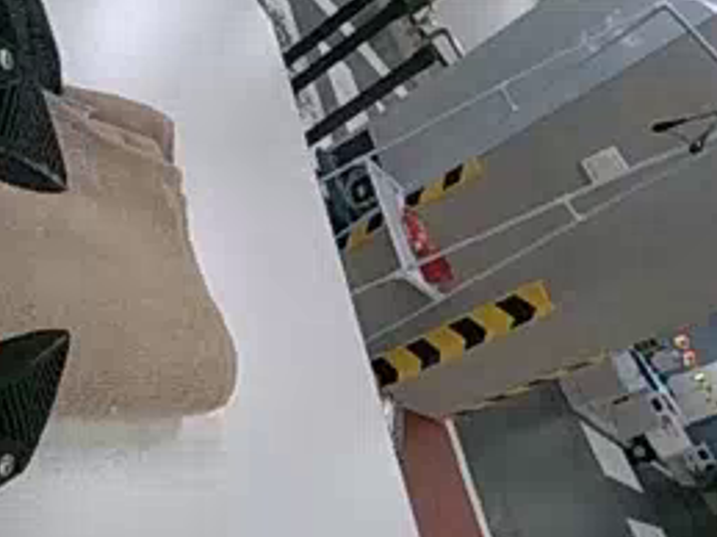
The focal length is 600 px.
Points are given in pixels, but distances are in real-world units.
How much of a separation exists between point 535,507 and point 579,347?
1.66 meters

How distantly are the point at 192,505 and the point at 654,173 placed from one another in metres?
2.13

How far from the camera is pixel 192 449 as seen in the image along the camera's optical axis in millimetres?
344

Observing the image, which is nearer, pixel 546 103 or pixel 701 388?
pixel 546 103

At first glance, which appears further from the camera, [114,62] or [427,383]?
[427,383]

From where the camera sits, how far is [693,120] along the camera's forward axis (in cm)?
201.4

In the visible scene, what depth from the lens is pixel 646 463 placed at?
9.09 metres

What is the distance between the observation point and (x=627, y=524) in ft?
19.37

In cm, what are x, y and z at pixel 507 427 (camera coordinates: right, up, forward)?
(96.3, -104.9, 414.1)

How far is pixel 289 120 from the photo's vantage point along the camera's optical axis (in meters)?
0.74

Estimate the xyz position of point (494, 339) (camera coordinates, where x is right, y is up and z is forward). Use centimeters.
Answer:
(49.0, -26.1, 232.1)

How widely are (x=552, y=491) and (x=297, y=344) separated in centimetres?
426.1

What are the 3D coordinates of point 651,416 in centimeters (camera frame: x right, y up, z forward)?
(357.4, -182.8, 797.2)

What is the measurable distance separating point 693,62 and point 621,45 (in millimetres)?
246

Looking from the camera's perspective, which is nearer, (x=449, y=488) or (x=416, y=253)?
(x=416, y=253)

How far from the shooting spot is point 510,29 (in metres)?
2.68

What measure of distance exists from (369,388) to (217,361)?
0.761 feet

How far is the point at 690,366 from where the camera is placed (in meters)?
12.52

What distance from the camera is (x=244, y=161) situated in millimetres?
584

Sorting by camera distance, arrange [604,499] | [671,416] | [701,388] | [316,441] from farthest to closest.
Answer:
[701,388] → [671,416] → [604,499] → [316,441]

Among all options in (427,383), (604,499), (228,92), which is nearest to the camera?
(228,92)

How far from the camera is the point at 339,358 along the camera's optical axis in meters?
0.55

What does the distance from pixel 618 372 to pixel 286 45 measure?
553.1 centimetres
